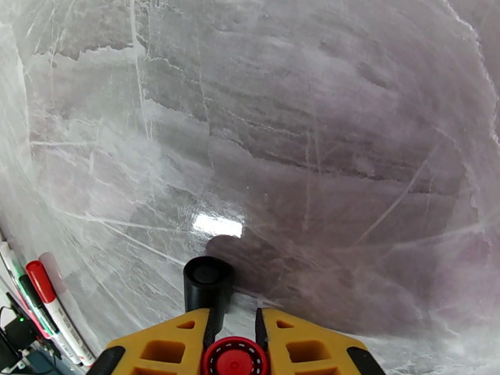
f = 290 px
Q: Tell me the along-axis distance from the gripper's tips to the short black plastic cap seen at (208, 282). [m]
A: 0.006 m
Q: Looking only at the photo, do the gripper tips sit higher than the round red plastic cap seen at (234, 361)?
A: yes
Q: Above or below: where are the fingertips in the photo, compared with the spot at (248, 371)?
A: above
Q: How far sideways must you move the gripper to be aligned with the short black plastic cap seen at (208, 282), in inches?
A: left: 0.4 in
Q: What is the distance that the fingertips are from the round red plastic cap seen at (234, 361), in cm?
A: 2.8 cm
